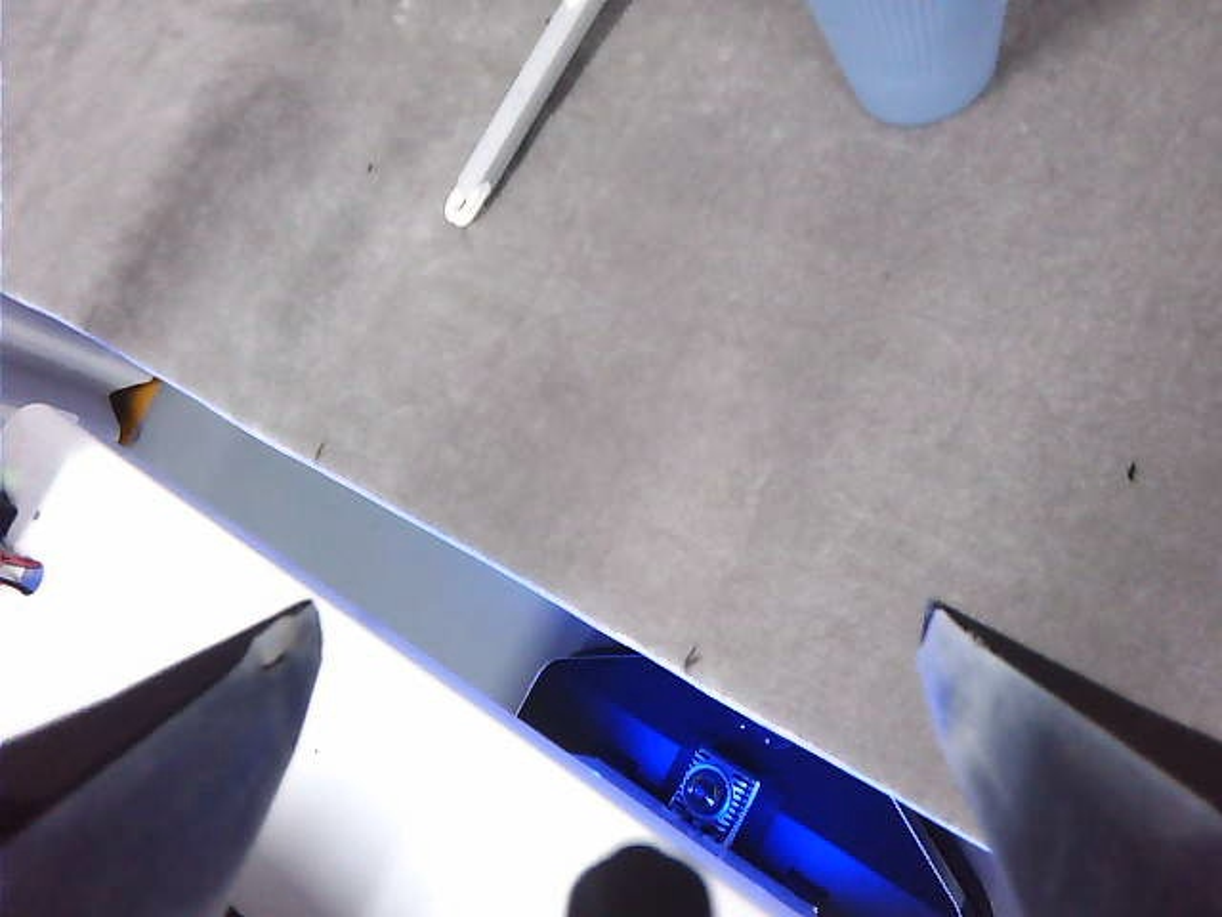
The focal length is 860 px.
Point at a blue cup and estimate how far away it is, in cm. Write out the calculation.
Position in the image: (919, 58)
Opposite edges: (839, 63), (995, 63)
Apparent size = 995 - 839 = 156 px
True size ~ 5.7 cm
Depth = focal length * true size / apparent size = 860 * 5.7 / 156 = 31.4 cm
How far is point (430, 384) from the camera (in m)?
0.403
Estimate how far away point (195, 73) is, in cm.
54.9
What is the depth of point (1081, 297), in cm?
29.9
